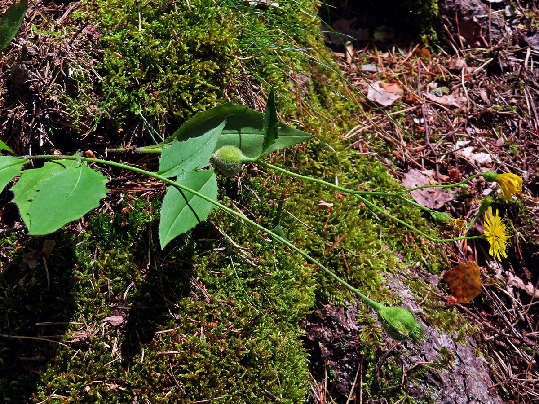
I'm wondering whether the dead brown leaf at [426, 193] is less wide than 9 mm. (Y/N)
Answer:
N.
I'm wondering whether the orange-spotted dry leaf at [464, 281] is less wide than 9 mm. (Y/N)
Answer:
N.
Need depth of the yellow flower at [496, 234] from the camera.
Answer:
200 mm.
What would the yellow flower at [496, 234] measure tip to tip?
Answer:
24 mm.
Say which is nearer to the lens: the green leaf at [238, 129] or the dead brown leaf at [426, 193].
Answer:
The green leaf.
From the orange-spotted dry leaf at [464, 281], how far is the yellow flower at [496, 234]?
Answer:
54 mm.
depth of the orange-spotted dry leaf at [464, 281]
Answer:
246 mm.
